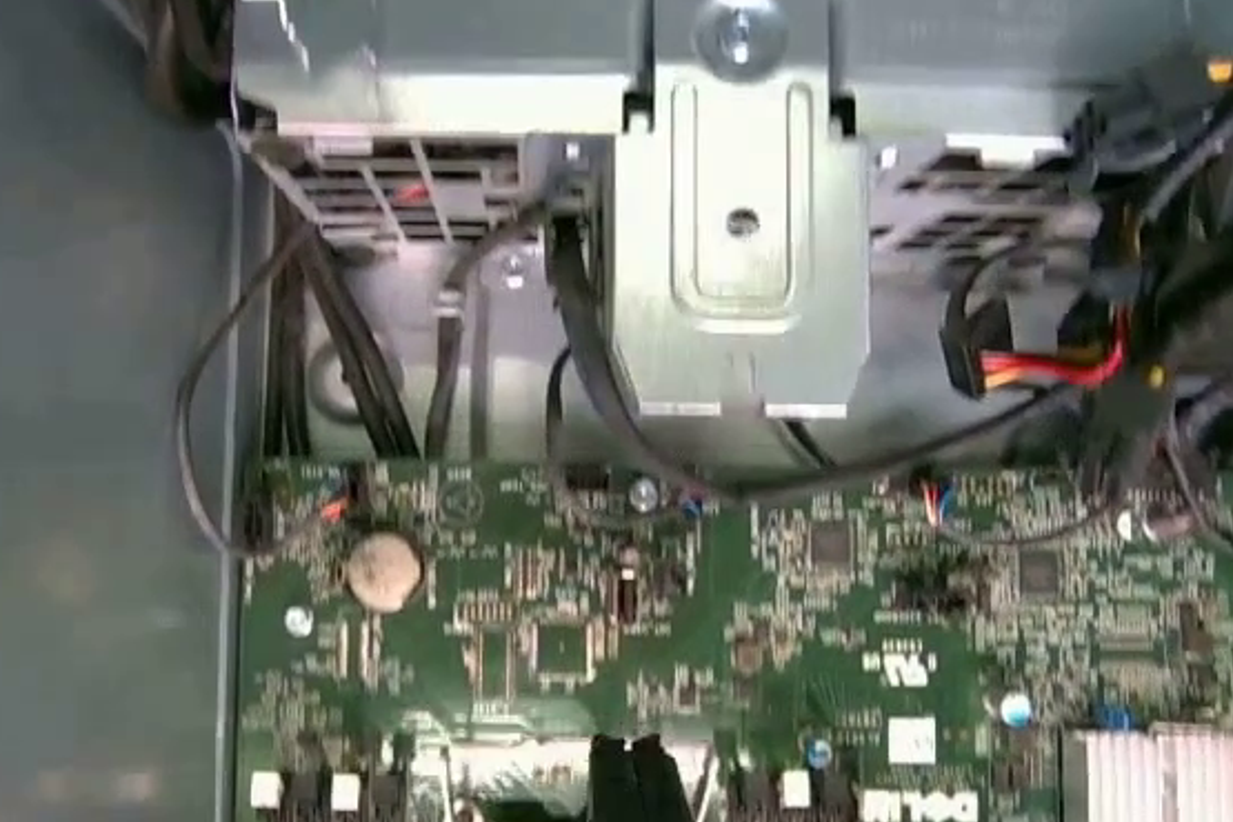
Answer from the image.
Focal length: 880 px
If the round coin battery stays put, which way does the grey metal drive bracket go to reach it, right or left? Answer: left
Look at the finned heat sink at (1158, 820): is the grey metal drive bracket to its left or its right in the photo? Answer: left
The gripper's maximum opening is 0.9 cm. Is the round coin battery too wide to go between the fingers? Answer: yes
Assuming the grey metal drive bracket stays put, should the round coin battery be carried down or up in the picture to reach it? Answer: up
